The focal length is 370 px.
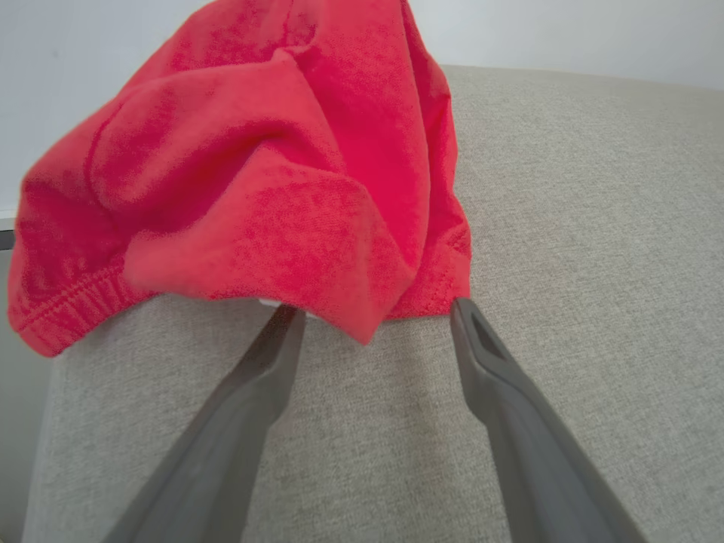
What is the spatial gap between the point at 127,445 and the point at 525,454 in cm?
11.0

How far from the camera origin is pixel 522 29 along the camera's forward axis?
42.6 centimetres

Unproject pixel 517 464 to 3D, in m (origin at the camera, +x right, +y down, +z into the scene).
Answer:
(0.029, 0.036, 0.062)

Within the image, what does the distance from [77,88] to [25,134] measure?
9.8cm

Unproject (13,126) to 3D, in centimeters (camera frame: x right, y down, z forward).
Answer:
(-40.2, -16.8, 44.1)

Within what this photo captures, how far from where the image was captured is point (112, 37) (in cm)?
38.9

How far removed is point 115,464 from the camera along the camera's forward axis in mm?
103

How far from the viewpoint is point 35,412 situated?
40.8 cm

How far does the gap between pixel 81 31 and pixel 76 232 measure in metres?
0.39

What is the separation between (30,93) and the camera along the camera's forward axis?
41.8cm

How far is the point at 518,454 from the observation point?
0.06 m

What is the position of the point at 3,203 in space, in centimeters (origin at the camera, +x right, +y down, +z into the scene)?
(-48.1, -9.2, 50.9)

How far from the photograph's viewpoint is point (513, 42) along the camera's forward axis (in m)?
0.44

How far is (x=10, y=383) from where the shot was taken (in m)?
0.42

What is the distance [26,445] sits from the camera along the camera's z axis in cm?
38.8
